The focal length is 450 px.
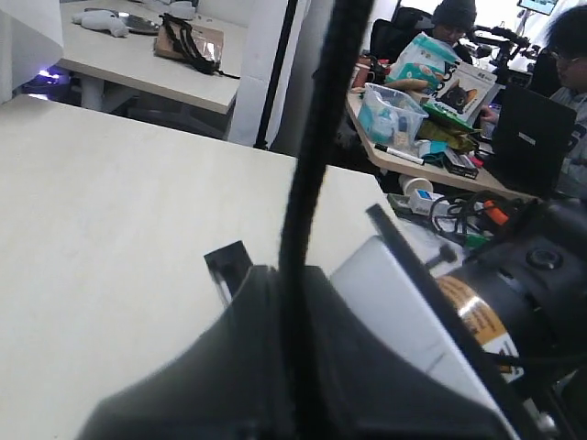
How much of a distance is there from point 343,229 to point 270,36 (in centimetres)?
47.8

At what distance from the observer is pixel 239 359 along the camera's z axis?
7.1cm

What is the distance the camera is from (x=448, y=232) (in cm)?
110.9

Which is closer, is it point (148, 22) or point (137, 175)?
point (137, 175)

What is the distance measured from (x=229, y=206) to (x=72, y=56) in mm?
778

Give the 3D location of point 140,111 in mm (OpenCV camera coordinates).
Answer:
(-424, -247, 1270)

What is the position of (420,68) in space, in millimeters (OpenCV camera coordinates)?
(549, -562, 1942)

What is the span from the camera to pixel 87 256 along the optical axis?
50.7 centimetres

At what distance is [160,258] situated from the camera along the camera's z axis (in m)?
0.538

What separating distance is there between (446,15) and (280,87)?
52.47 inches

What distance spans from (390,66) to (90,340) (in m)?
2.040

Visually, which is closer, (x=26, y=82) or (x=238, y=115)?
(x=26, y=82)

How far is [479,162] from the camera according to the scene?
55.52 inches

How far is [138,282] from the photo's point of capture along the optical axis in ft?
1.612

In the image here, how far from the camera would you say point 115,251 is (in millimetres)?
527

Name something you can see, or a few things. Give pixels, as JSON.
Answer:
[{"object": "cord", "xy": [316, 137]}]

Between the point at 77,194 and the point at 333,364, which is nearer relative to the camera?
the point at 333,364

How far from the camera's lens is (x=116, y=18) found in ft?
4.796
